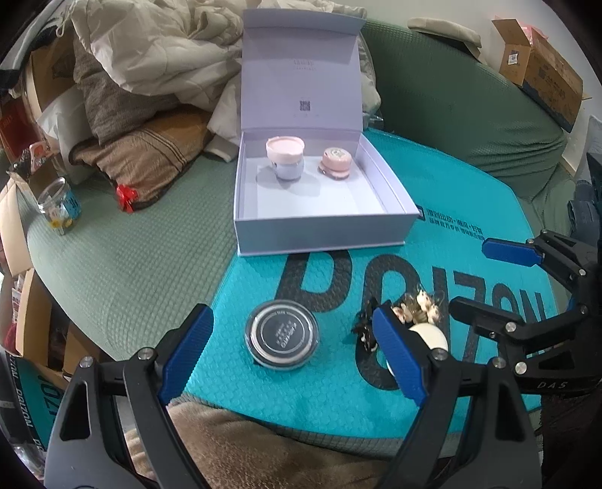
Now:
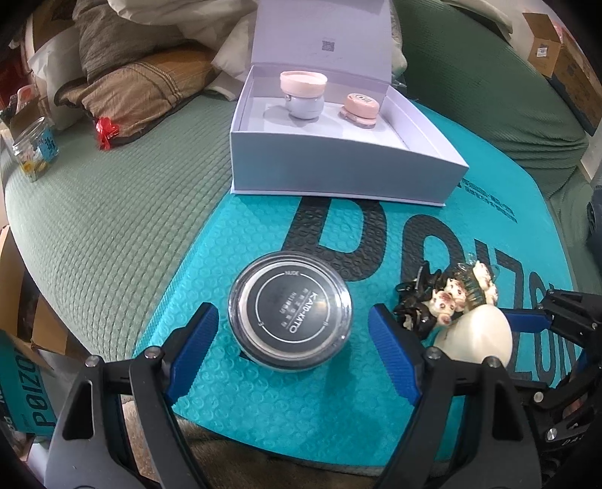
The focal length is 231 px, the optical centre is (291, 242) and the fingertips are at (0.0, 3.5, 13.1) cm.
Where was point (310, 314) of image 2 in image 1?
[292, 336]
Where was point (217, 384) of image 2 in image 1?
[240, 382]
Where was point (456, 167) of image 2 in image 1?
[408, 216]
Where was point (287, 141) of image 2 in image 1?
[275, 223]
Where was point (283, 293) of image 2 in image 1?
[276, 324]
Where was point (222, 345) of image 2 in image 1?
[242, 357]
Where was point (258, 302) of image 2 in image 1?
[262, 331]
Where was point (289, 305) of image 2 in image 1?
[280, 331]
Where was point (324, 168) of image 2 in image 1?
[301, 235]
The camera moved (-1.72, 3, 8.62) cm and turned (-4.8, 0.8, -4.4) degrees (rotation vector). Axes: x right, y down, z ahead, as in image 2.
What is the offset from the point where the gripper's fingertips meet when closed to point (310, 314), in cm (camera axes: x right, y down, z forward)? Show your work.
In image 1: (292, 336)
Lens distortion: too large to triangulate
Depth by eye ≈ 11.2 cm
Right of the camera = (x - centre x) × depth / focal length = (310 - 291) × 11.2 / 231 = 0.9 cm
Down from the camera = (y - centre y) × depth / focal length = (314 - 242) × 11.2 / 231 = 3.5 cm
From the fingertips = (right, down, depth) - fingertips = (0.9, 3.5, 11.2) - (0.0, 3.5, 13.1) = (0.9, 0.0, -1.9) cm
Would the fingertips close on that exact spot? yes
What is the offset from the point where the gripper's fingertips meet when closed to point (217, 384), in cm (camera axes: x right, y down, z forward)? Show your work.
In image 1: (240, 382)
Lens distortion: too large to triangulate
Depth by eye ≈ 11.5 cm
Right of the camera ≈ -4.5 cm
Down from the camera ≈ 8.6 cm
From the fingertips = (right, down, depth) - fingertips = (-4.5, 8.6, 11.5) - (0.0, 3.5, 13.1) = (-4.5, 5.1, -1.6) cm
Would the fingertips close on that exact spot? no
